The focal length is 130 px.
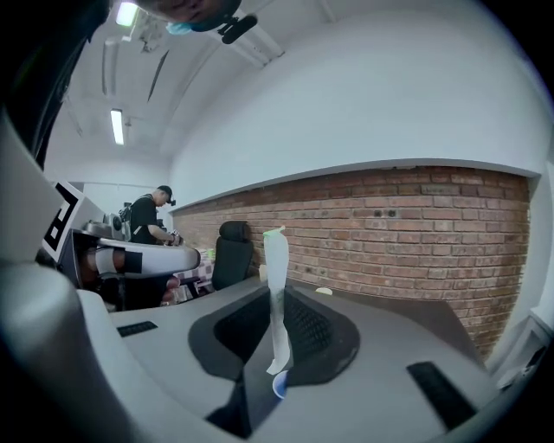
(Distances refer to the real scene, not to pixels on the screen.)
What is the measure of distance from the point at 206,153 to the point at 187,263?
1666 millimetres

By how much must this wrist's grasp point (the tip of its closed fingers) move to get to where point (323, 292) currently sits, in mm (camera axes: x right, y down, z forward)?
(211, 263, 407)

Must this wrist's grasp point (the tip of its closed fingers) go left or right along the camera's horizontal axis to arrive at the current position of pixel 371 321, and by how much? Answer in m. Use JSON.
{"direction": "right", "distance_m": 0.370}

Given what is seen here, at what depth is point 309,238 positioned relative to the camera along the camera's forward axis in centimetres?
75.3

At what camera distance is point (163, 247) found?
0.107m

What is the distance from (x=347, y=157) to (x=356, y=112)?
252mm

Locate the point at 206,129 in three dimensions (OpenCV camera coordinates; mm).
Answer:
(-947, -1236, 1417)

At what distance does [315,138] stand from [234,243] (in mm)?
906

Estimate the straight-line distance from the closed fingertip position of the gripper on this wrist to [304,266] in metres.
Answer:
0.722

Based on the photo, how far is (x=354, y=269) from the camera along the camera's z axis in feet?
1.954

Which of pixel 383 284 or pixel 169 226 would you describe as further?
pixel 169 226

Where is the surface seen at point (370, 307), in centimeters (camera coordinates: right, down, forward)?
(41.1, 38.2, 44.0)

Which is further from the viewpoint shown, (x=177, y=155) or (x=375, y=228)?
(x=177, y=155)

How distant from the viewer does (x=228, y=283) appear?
0.914m

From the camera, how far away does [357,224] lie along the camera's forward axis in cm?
59.4

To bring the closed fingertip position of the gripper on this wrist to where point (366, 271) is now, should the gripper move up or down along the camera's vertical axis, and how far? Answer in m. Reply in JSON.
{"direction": "down", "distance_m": 0.200}

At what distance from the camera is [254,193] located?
102.9 cm

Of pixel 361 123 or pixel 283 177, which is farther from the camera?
pixel 283 177

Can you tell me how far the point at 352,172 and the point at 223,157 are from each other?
1072 millimetres

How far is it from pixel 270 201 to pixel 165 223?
335.2 centimetres

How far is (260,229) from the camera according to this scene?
38.95 inches

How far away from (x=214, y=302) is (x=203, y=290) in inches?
27.75

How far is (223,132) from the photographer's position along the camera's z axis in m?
1.118

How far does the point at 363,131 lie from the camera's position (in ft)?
1.468

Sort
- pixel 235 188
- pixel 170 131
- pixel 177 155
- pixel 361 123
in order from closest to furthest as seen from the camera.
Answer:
pixel 361 123 → pixel 235 188 → pixel 170 131 → pixel 177 155

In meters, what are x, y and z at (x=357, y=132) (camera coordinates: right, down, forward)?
(0.362, -0.395, 0.462)

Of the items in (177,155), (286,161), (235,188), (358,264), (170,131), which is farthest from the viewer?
(177,155)
